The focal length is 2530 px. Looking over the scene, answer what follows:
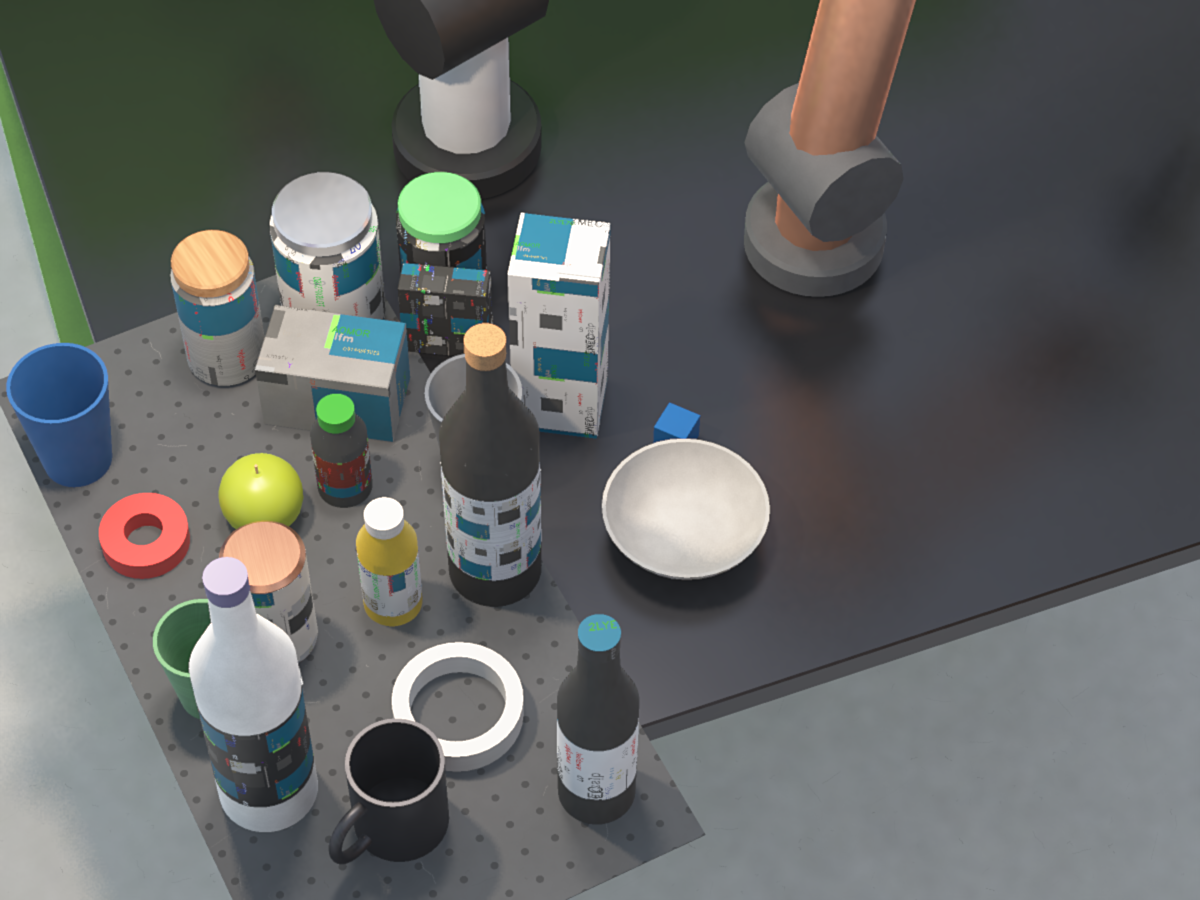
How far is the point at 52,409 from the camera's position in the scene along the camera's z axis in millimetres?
2107

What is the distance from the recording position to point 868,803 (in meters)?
2.681

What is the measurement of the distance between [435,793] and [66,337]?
1.229m

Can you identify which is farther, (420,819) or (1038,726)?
(1038,726)

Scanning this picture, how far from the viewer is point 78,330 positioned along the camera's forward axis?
291.4cm

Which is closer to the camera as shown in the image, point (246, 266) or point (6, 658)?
point (246, 266)

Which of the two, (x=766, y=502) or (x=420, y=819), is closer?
(x=420, y=819)

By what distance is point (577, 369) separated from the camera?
81.43 inches

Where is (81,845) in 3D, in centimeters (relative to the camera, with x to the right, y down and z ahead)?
(-54.1, 41.3, 264.4)

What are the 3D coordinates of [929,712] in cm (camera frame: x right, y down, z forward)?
(35.7, 28.4, 274.6)

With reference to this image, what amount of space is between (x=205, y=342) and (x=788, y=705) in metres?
0.905

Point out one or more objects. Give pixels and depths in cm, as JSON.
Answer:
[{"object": "jar", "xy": [328, 247], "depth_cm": 207.8}]

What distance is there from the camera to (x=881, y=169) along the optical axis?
213.8 cm

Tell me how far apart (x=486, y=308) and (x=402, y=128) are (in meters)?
0.255

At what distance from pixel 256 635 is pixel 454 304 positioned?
18.54 inches

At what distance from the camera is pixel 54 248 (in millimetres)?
2793

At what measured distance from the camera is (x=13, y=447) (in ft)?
9.643

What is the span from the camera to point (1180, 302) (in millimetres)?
2236
